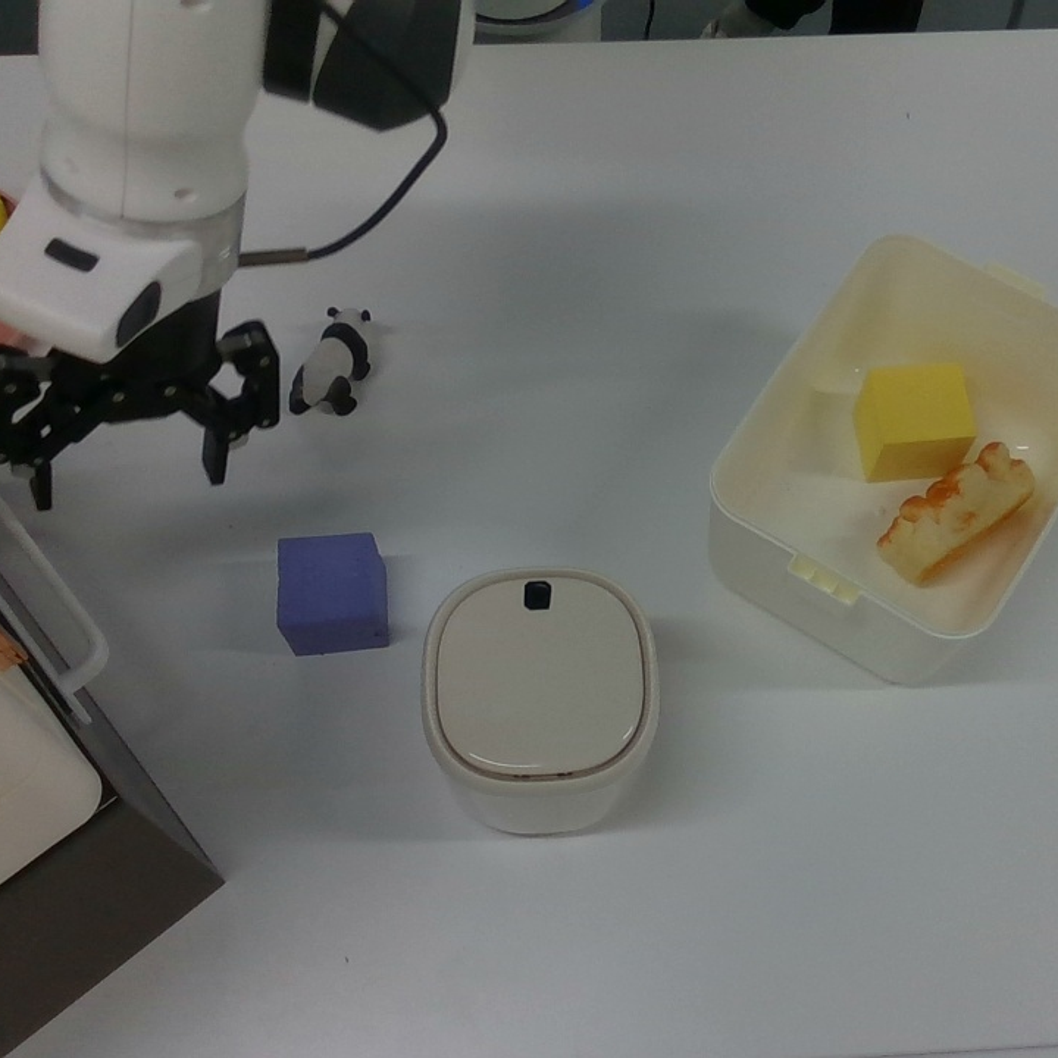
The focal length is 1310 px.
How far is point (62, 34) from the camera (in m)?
0.498
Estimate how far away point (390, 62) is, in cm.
58.5
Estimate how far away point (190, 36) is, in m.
0.497
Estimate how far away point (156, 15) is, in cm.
48.7
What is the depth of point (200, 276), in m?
0.591
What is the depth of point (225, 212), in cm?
57.5
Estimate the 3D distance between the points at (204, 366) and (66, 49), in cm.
20.3
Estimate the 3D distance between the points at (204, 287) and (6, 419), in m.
0.133
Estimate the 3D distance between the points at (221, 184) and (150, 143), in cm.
4.2
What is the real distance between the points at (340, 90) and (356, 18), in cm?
3.6
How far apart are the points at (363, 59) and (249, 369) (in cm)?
18.6
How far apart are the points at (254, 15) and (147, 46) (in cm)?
4.6
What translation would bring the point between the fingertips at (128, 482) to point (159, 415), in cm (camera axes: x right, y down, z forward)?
3.3, -3.4, -4.6
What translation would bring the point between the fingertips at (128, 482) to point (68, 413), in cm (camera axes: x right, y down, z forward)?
-0.9, -3.4, -5.9
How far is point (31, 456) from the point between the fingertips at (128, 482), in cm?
7.1
